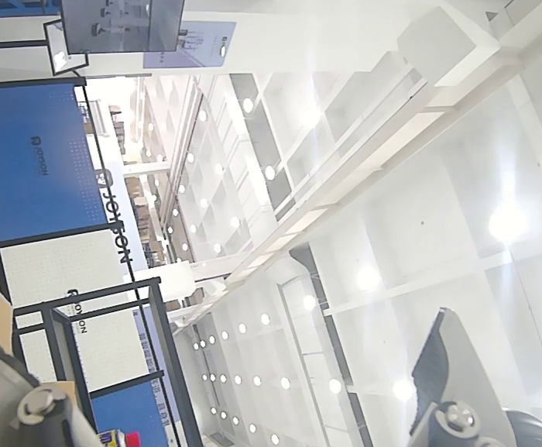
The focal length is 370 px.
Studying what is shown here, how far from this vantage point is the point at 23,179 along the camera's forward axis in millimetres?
3221

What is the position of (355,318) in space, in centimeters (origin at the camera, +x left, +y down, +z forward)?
(-106.1, 118.4, 458.0)

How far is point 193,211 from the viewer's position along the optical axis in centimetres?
600.1

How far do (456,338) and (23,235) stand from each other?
368.7cm

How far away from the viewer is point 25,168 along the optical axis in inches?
128.12

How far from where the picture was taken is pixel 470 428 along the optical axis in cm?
7.3

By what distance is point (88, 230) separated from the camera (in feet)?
10.763

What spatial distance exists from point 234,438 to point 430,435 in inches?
270.22

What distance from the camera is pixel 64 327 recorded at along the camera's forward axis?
1.247 meters

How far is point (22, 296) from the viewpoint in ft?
9.680

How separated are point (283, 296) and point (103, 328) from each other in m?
3.086

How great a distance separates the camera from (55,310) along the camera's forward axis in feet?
3.677

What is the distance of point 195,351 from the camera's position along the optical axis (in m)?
6.089

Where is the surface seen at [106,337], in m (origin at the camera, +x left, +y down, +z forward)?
(1.406, 0.950, 2.989)

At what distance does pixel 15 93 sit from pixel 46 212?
45.55 inches

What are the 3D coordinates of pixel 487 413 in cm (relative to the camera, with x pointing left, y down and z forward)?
(-5.1, 4.4, 8.0)
